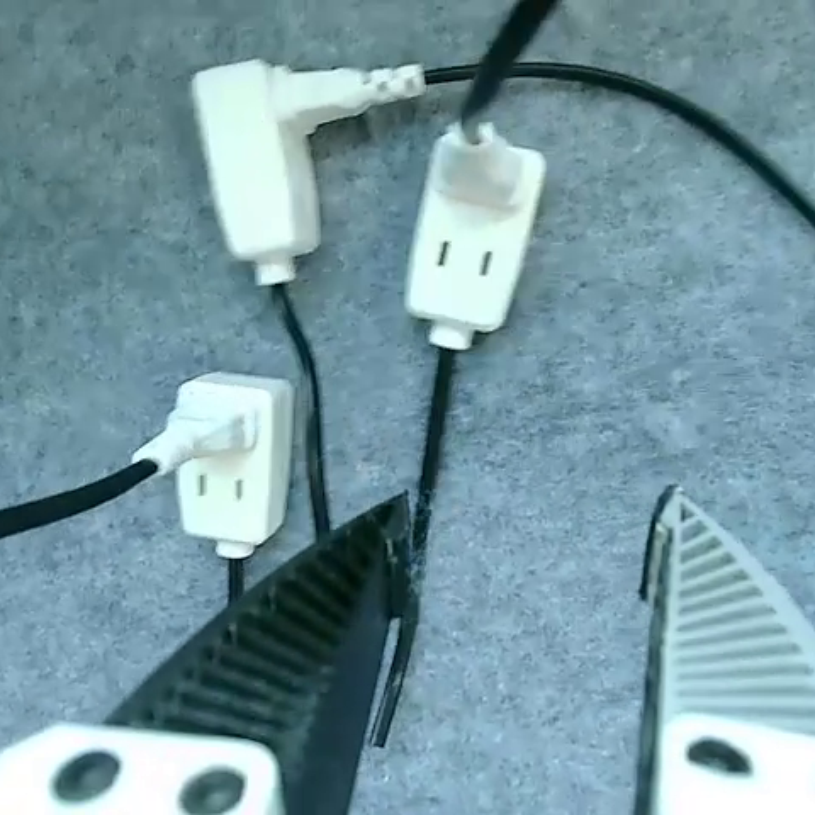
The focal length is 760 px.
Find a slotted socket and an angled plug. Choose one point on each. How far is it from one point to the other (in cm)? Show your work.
Slotted socket: pixel (476, 230), depth ≈ 20.0 cm
Angled plug: pixel (255, 162), depth ≈ 19.6 cm
Difference in the image plane ≈ 5.9 cm
Depth difference = 20.0 - 19.6 = 0.4 cm
Total distance = sqrt(difference in the image plane^2 + depth difference^2) = sqrt(5.9^2 + 0.4^2) = 5.9 cm
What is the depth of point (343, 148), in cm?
21.9
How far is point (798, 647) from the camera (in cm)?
9.0
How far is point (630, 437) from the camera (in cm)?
22.6
